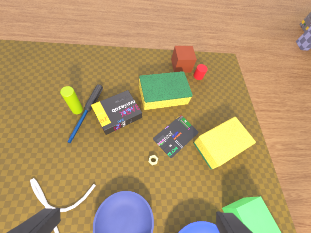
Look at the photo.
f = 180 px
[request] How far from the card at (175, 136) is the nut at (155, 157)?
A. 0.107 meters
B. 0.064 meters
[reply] B
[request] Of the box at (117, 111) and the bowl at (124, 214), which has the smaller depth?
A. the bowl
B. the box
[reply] A
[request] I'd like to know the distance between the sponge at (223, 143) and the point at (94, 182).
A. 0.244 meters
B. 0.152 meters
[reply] A
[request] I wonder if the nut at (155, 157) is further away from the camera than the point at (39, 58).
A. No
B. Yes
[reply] A
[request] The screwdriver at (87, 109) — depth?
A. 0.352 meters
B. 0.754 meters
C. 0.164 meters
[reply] A
